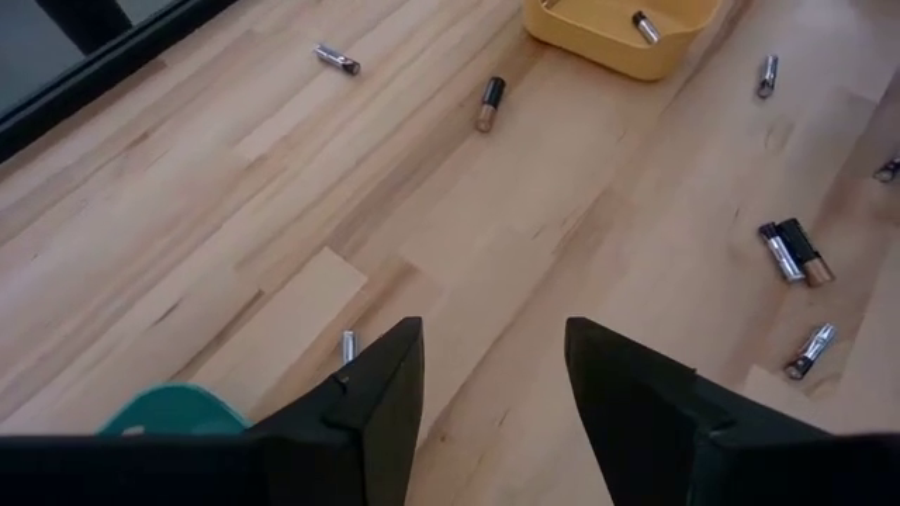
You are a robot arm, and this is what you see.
For the jaws to reach the yellow tray at x=623, y=54, they need to travel 12.5cm to the right, 8.5cm up and 30.0cm forward.
Horizontally, the Duracell battery at x=792, y=232 is offset from the gripper to the right.
The Duracell battery at x=792, y=232 lies ahead of the gripper tips, along the gripper axis, by 20.1cm.
